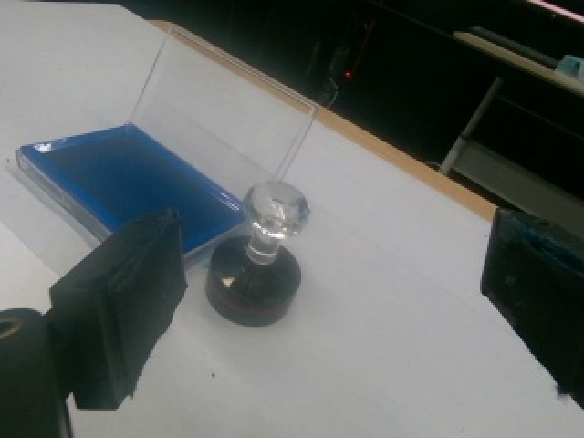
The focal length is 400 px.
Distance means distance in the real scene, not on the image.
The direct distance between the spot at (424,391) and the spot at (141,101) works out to 28.9 cm.
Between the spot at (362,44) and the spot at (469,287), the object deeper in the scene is the spot at (362,44).
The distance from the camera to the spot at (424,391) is 21.9 cm.
